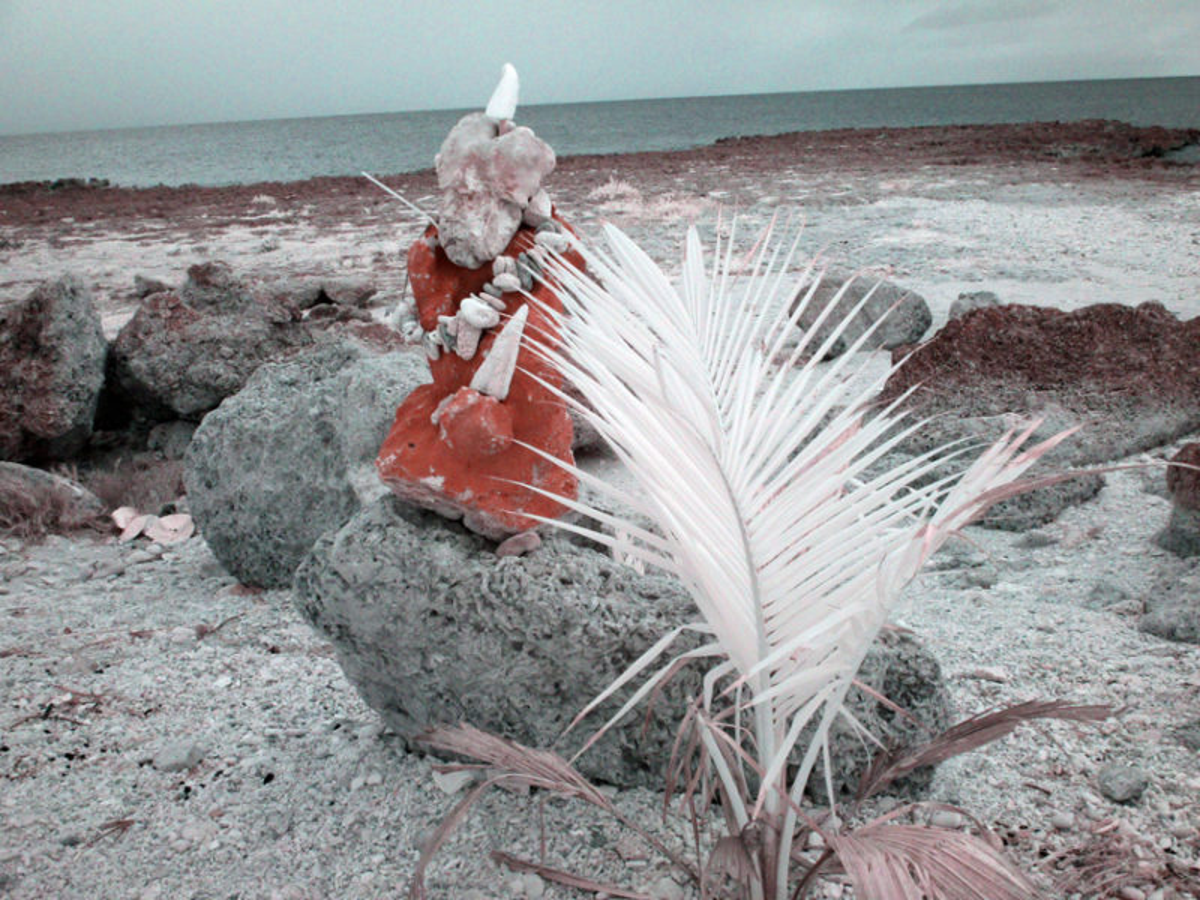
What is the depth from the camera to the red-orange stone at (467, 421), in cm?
224.6
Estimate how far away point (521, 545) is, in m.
2.320
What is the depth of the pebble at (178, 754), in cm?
260.9
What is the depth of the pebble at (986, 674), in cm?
277.9
